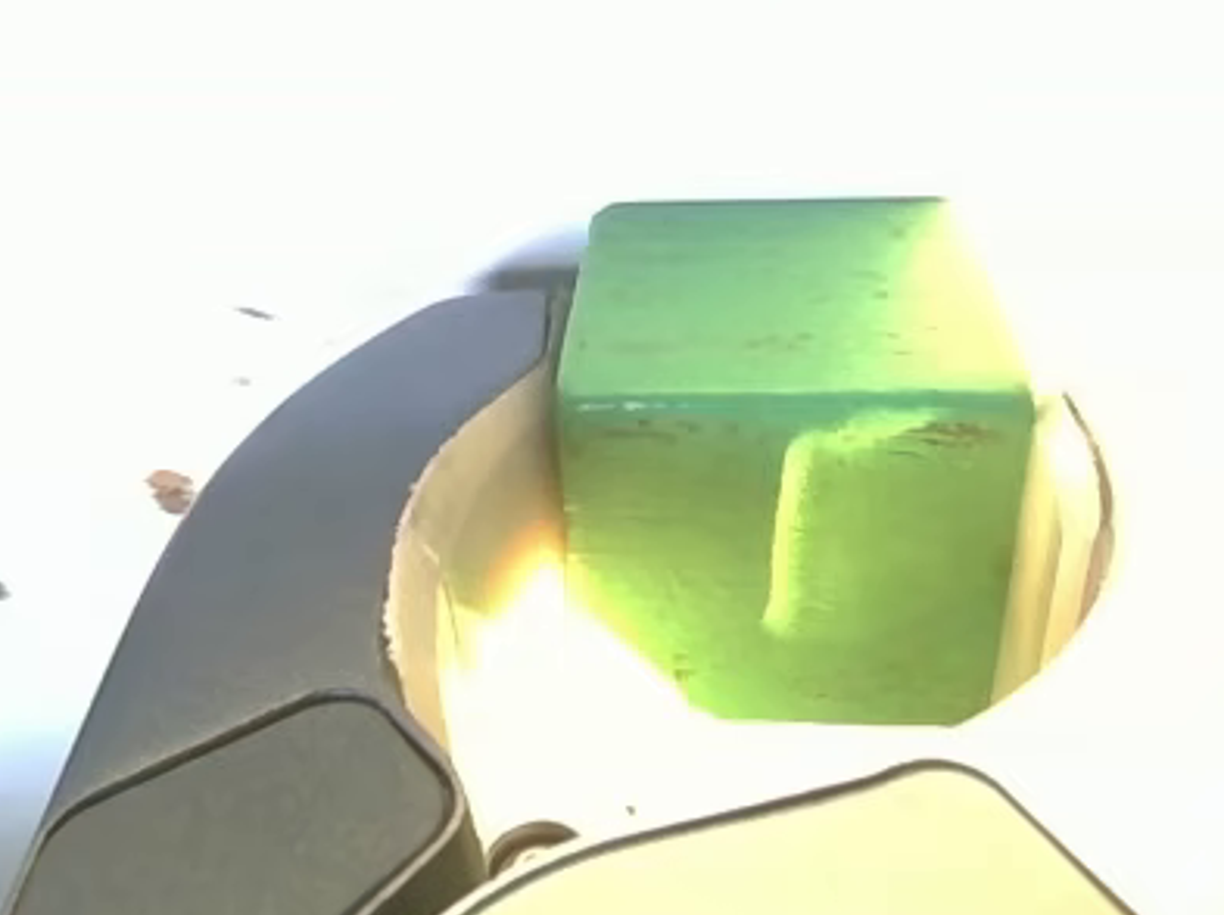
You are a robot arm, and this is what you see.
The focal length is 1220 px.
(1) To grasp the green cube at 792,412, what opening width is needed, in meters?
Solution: 0.038 meters
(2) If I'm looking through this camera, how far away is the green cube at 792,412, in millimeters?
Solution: 97 millimeters
